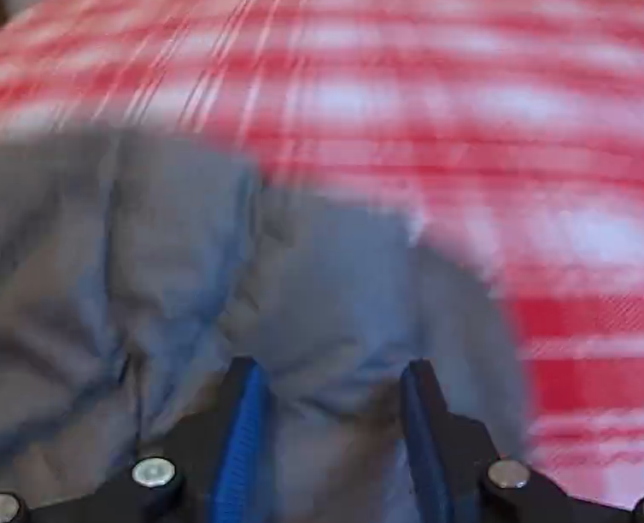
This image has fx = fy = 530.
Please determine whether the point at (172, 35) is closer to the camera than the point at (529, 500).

no

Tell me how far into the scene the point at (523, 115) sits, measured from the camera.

40.7 centimetres

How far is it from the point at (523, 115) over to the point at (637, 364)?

25.3 centimetres

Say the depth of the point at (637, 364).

22.7 centimetres

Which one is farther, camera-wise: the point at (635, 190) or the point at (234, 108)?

the point at (234, 108)

